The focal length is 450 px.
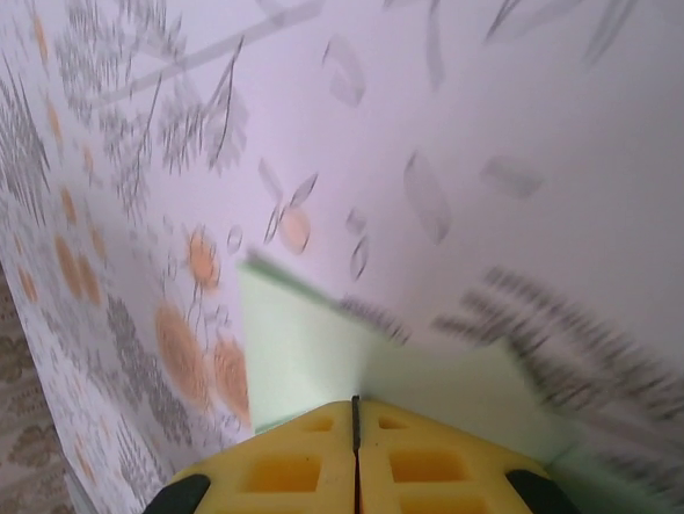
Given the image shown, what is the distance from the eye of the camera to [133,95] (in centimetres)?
13.4

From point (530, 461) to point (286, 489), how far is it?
37mm

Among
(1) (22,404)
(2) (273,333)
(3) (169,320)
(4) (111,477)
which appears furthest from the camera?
(1) (22,404)

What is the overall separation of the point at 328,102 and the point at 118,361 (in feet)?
0.710

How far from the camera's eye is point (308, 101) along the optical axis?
0.080 metres

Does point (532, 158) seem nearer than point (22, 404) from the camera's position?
Yes

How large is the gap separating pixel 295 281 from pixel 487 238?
49 millimetres

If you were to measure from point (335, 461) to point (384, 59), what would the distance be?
0.195 ft

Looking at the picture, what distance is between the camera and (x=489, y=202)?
6.0 centimetres

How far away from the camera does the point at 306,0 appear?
0.243 ft

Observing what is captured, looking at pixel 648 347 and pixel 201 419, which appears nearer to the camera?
pixel 648 347

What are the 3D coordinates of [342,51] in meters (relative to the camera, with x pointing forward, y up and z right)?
(0.071, 0.033, 0.000)

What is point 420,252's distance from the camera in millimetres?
72

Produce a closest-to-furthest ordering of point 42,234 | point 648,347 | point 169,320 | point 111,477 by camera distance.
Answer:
point 648,347 < point 169,320 < point 42,234 < point 111,477

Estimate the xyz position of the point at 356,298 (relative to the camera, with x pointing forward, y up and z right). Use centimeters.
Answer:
(8.6, -0.8, 0.3)

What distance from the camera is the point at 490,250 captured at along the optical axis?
6.2 cm

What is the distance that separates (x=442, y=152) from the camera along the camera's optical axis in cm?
6.3

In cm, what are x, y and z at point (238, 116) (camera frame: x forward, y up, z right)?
(9.7, 3.0, -2.2)

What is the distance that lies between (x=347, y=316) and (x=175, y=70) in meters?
0.075

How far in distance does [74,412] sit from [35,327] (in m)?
0.107

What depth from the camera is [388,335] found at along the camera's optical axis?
82 millimetres

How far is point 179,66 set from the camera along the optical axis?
0.362 feet

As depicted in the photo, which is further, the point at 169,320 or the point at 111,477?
the point at 111,477
